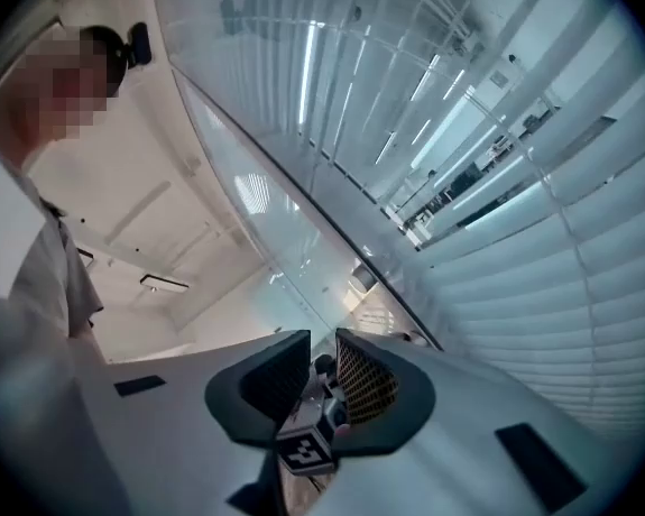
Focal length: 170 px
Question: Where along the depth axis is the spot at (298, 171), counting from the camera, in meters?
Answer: 0.217 meters

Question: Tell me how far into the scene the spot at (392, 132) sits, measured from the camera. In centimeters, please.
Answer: 10.2 centimeters

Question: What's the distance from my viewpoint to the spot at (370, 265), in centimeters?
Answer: 20.5 centimeters

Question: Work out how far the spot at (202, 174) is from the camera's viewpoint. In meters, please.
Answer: 2.118 meters

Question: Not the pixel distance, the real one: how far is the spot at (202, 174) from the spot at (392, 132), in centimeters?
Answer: 301.9 centimeters

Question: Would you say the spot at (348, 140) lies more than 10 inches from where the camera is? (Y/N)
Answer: N

